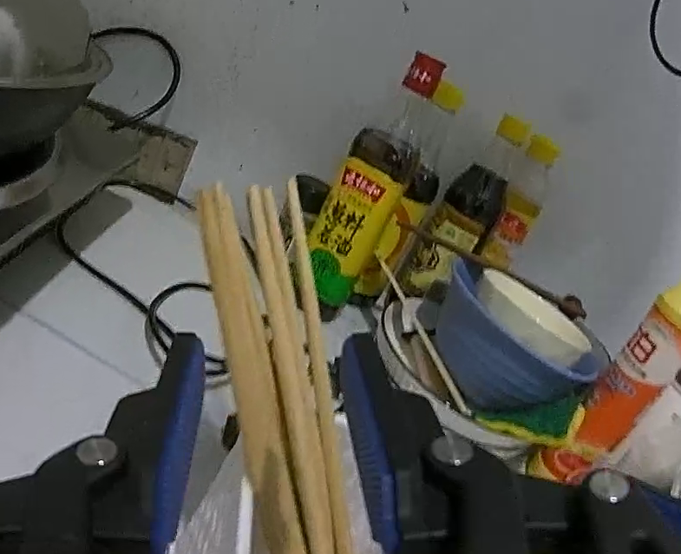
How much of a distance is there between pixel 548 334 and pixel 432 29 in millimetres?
330

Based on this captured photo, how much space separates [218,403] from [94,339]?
9.9 centimetres

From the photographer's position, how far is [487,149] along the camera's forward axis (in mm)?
522

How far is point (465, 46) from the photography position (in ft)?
1.699

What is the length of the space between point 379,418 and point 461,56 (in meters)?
0.512

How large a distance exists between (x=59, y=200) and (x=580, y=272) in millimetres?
594

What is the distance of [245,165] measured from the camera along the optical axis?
1.884 feet

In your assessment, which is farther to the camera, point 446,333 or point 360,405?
point 446,333

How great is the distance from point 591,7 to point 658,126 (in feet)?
0.554

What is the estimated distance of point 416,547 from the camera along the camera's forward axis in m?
0.073

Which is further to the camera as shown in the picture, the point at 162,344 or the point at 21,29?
the point at 162,344

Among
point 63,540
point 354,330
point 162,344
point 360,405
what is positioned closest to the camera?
point 63,540

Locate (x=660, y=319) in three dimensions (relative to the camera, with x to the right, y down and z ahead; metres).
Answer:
(0.247, 0.040, 0.357)

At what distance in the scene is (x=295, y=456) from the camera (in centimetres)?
17.1

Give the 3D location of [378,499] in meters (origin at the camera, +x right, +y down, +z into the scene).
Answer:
(0.007, 0.036, 0.082)

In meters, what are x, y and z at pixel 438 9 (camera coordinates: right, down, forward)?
(0.110, -0.274, 0.500)

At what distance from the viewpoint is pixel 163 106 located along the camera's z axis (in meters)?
0.540

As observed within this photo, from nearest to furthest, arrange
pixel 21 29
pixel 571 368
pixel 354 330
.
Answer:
pixel 21 29 < pixel 571 368 < pixel 354 330

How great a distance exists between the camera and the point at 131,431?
87mm

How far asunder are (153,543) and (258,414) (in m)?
0.096

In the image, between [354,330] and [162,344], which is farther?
[354,330]

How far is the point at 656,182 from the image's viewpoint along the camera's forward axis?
1.920 feet

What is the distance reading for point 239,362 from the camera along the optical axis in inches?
6.29
